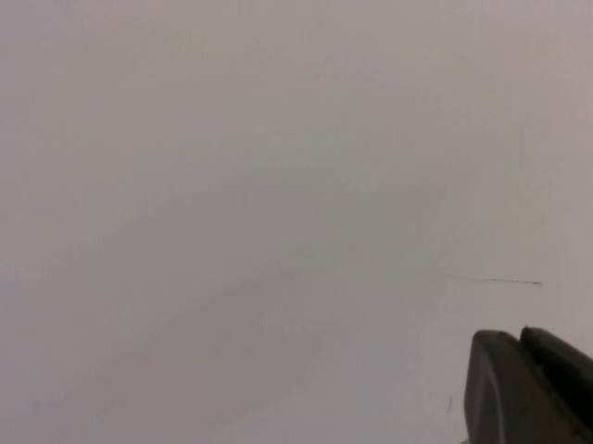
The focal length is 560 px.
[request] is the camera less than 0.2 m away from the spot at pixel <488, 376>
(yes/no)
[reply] yes
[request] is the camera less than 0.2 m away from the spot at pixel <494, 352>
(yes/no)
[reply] yes
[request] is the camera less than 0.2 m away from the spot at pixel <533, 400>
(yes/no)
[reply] yes
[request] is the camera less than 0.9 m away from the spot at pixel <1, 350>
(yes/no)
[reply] yes
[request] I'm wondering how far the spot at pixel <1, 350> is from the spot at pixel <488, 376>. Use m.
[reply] roughly 0.349 m
